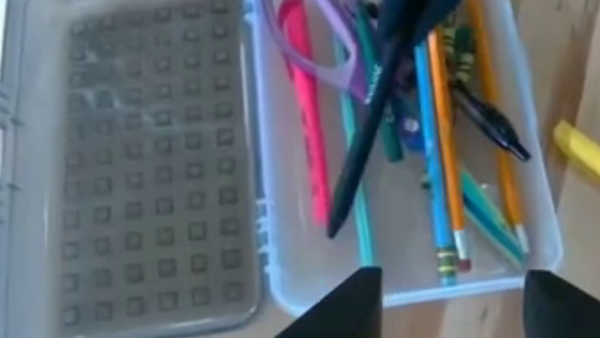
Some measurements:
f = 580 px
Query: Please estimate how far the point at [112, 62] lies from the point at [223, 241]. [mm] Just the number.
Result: 133
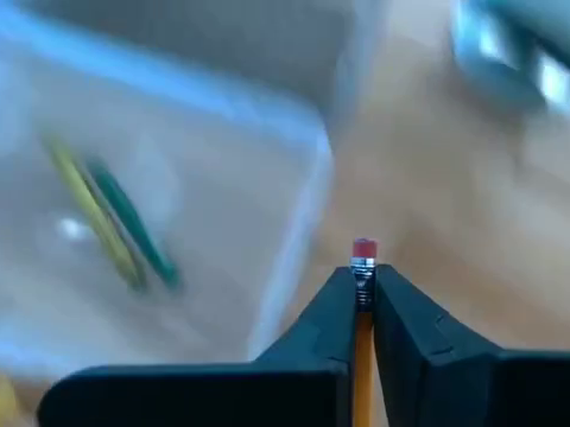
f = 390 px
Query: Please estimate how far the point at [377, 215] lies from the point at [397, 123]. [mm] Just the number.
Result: 66
